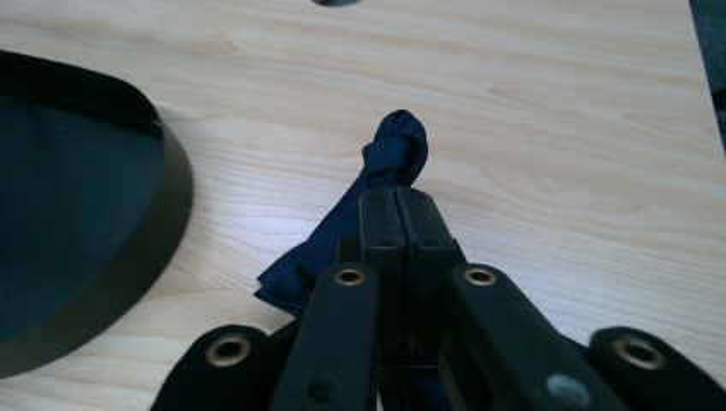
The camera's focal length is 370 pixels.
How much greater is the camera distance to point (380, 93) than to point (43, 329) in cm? 9.3
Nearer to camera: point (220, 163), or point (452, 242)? point (452, 242)
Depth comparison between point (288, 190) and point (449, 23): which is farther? point (449, 23)
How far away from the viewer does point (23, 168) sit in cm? 20.7
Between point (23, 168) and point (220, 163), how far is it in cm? 11.2
